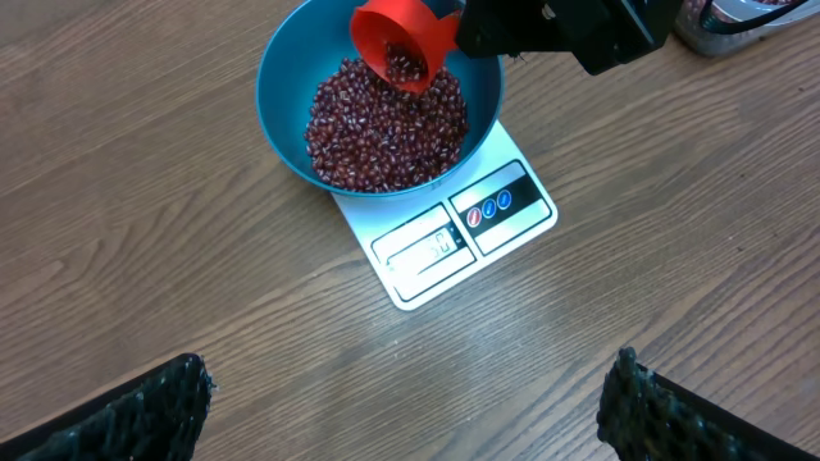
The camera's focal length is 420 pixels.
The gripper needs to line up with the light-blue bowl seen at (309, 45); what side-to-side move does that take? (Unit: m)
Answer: Left by 0.078 m.
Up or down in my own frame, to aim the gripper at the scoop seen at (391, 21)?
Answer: Up.
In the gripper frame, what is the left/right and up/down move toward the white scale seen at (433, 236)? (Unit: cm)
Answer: Right by 1.8 cm, down by 7.8 cm.
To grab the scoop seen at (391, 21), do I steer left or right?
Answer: Left.
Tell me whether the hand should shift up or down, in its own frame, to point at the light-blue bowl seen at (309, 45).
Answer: Up.
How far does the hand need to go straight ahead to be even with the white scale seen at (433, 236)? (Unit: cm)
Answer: 22.9 cm.
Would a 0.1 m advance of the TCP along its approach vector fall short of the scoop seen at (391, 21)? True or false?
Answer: True.
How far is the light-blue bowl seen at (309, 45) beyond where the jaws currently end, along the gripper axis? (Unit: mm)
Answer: 276 mm.
